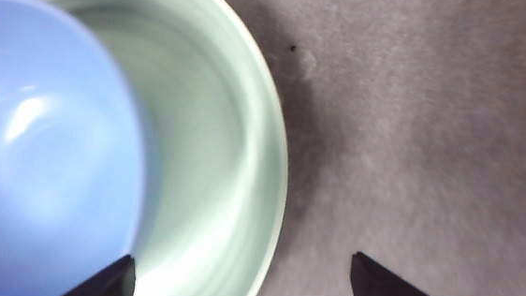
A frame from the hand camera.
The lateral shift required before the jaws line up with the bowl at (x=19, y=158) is 11.4 cm left.
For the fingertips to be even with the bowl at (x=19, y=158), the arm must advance 9.8 cm.
